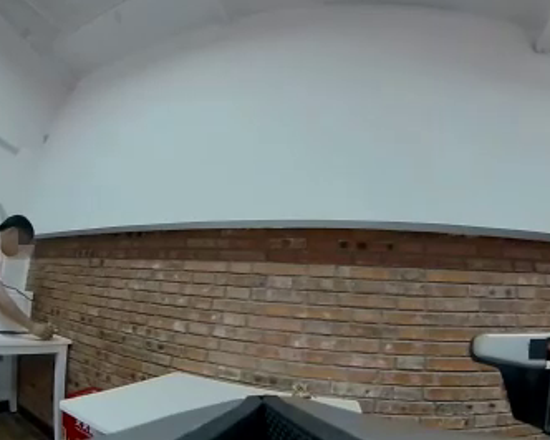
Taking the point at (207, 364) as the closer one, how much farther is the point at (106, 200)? About 32.3 cm.
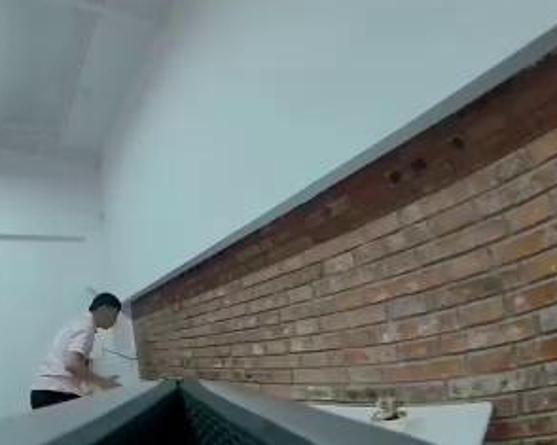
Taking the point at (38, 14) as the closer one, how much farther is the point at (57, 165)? About 112.1 cm.
